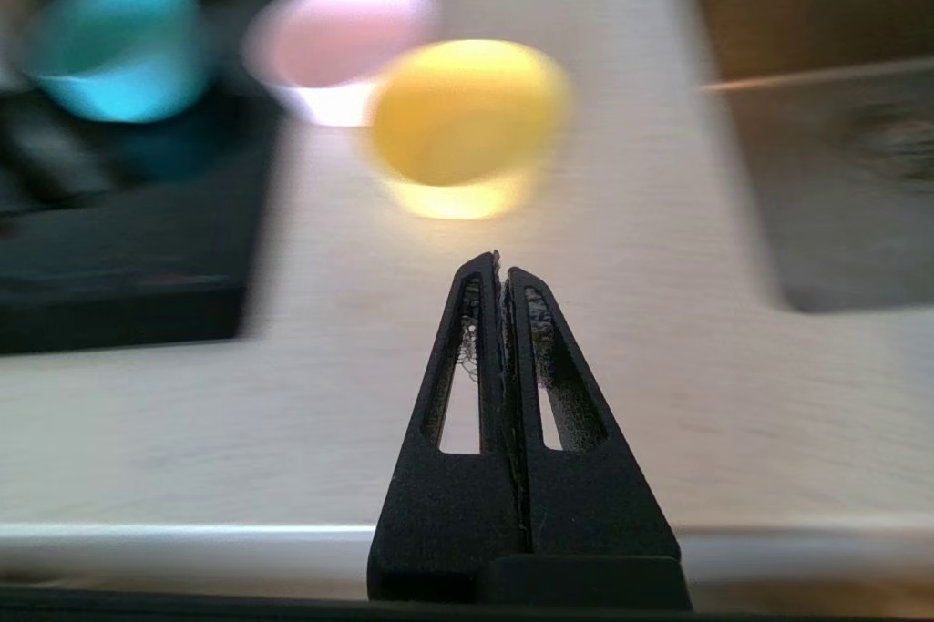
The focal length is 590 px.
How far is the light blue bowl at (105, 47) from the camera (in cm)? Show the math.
Real size ≈ 14.3 cm
Opposite edges: (30, 45), (207, 52)
Size in the image = √((207 − 30)² + (52 − 45)²) = 177 px
Depth = focal length × real size ÷ size in the image = 590 × 14.3 ÷ 177 = 47.7 cm
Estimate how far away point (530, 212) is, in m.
0.37
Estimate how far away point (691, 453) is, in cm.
28.3
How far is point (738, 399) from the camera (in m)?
0.29
